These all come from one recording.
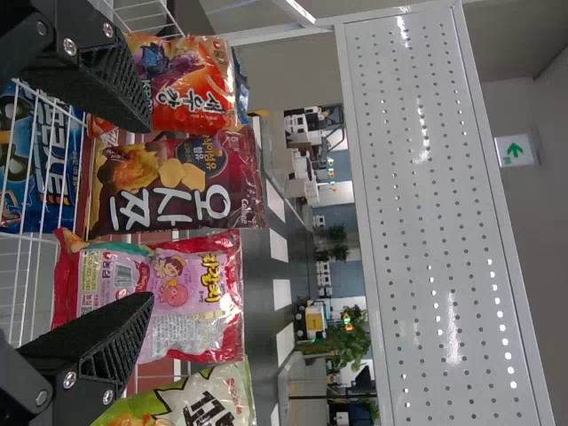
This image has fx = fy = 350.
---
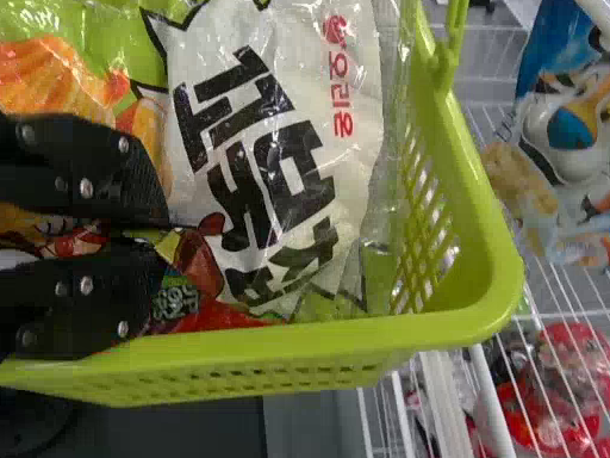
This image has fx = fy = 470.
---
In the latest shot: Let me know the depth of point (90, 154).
13.4 cm

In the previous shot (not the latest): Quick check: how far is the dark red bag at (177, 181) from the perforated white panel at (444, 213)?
35.4 cm

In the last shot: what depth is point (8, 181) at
10.9 cm

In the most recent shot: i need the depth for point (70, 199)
12.7 cm

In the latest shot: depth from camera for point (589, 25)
42.6 cm

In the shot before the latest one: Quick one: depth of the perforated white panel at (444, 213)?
46.8 cm

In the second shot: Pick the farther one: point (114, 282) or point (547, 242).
Point (547, 242)

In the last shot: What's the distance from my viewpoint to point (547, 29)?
46.4 cm

